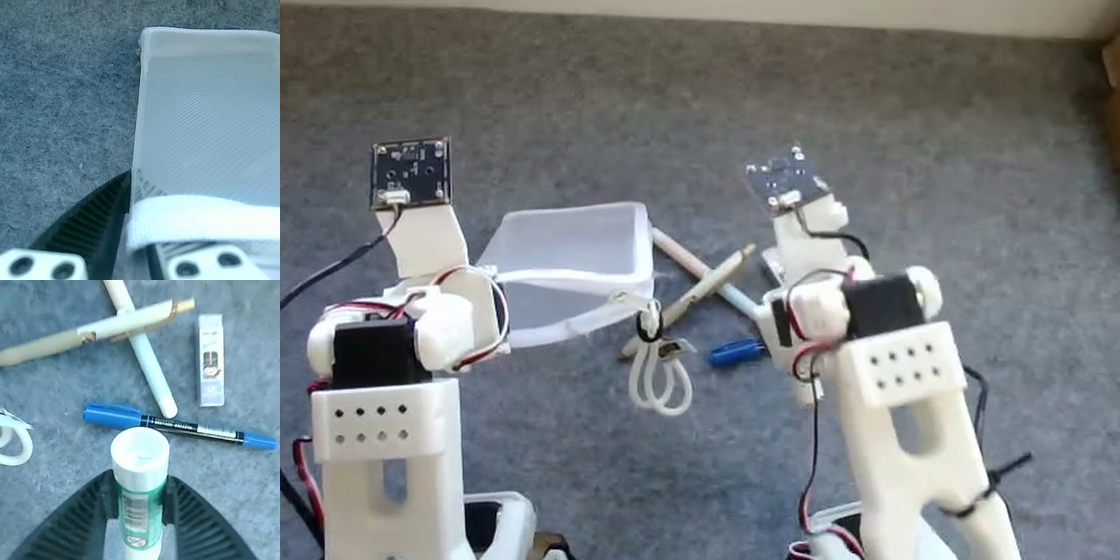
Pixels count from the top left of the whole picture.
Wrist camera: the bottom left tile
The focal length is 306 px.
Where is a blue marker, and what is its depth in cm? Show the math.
Position in the image: (181, 426)
Opposite edges: (85, 409), (275, 448)
Apparent size = sqrt((275 - 85)**2 + (448 - 409)**2) = 194 px
Real size ~ 13.9 cm
Distance from the camera = focal length * real size / apparent size = 306 * 13.9 / 194 = 21.9 cm
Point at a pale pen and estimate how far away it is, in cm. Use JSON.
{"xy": [145, 357], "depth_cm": 21.0}
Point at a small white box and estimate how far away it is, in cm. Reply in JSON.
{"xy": [211, 360], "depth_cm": 20.7}
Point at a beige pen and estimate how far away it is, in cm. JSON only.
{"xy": [92, 333], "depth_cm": 19.7}
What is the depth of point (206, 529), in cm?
9.6
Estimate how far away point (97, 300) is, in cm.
21.2
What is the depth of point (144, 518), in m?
0.124
